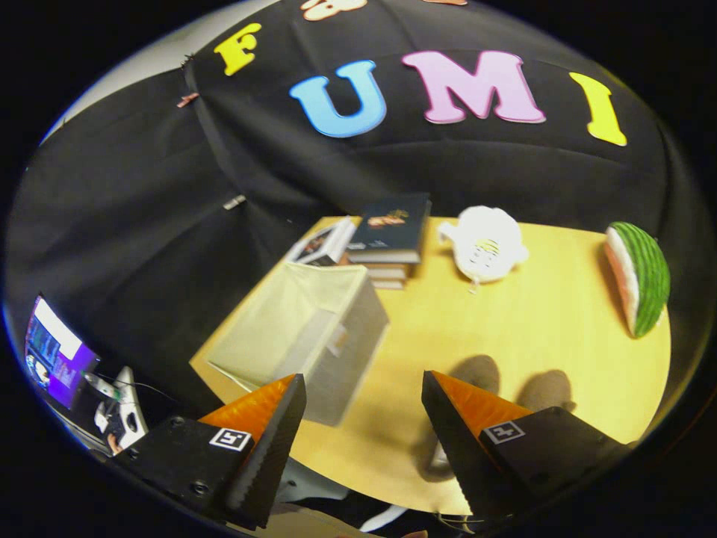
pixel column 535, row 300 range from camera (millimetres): 381
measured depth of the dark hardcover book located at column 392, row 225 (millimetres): 546
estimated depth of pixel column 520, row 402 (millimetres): 249
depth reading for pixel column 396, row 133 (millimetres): 652
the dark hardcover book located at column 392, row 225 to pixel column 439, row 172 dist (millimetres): 337
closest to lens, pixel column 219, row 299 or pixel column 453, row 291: pixel column 453, row 291
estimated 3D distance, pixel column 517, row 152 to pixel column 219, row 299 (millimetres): 1315
